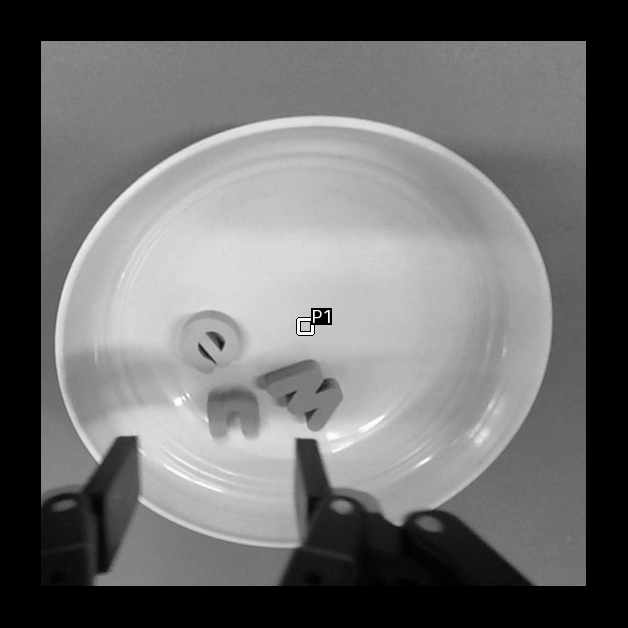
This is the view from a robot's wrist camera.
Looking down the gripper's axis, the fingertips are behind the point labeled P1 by 5.1 cm.
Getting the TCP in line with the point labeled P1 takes 3.5 cm right and 3.8 cm up.
